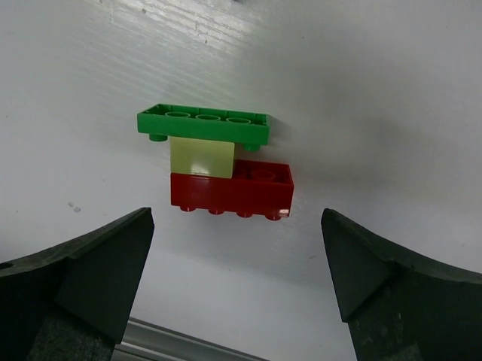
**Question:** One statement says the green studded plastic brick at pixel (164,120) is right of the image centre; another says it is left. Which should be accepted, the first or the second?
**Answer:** the second

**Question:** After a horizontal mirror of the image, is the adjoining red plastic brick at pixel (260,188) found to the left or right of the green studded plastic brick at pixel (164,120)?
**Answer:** left

